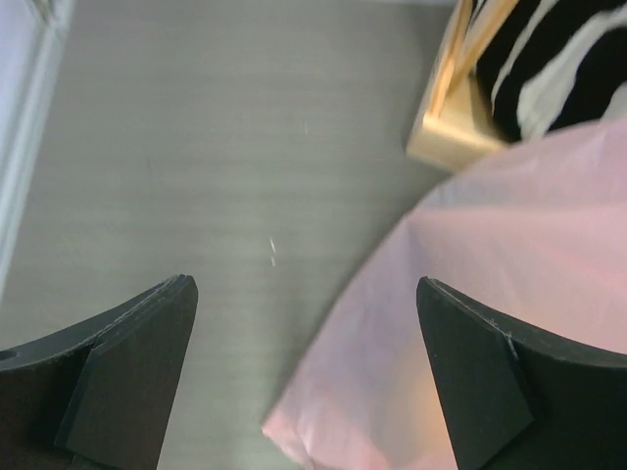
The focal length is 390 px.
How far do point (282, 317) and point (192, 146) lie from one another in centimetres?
21.0

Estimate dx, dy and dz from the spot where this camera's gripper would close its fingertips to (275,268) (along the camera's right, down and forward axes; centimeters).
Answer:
(-3.5, 1.3, 23.0)

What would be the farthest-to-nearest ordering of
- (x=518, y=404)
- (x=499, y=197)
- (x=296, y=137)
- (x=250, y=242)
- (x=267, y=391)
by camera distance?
1. (x=296, y=137)
2. (x=250, y=242)
3. (x=267, y=391)
4. (x=499, y=197)
5. (x=518, y=404)

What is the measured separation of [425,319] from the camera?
0.139m

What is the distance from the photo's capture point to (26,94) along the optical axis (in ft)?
1.388

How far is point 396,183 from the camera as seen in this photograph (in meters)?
0.431

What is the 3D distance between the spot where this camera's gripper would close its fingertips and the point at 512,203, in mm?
207

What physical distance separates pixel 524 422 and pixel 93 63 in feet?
1.737

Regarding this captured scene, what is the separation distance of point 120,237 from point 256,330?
0.529ft

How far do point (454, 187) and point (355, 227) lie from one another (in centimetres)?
11.2

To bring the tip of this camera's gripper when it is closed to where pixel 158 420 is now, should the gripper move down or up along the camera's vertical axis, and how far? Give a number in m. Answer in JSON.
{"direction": "down", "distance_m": 0.036}

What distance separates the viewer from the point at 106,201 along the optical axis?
1.261 ft

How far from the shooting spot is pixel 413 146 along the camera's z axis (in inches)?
17.16

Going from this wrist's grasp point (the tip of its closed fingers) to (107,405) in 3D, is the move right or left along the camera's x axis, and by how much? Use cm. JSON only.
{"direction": "left", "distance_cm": 4.3}

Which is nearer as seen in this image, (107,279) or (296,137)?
(107,279)

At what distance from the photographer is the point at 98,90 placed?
0.429 metres

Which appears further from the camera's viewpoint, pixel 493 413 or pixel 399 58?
pixel 399 58

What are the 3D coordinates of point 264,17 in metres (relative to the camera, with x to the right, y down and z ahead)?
(-0.066, -0.287, 0.497)

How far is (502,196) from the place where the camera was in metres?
0.293

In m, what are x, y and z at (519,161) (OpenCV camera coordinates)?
(0.158, -0.059, 0.294)

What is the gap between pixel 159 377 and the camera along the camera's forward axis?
0.371 ft

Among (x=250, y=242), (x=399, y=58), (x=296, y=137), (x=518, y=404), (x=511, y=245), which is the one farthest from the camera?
(x=399, y=58)

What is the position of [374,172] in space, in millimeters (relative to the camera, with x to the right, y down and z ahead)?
(68, -72, 432)

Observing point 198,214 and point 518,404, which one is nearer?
point 518,404

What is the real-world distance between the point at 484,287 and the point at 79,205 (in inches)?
14.70

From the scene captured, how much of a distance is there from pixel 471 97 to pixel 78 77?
17.96 inches

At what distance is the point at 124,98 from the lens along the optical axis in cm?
43.0
